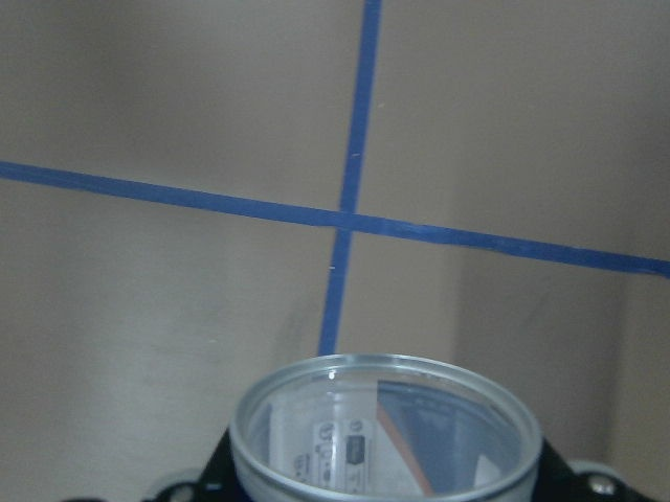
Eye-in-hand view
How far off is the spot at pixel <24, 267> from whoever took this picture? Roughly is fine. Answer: Looks like 287 millimeters.
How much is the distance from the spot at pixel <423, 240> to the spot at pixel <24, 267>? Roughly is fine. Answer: It's about 235 millimeters.
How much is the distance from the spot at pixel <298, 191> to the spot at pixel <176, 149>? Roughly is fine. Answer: It comes to 75 millimeters.
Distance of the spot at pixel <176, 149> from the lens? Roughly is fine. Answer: Somewhere near 280 millimeters.
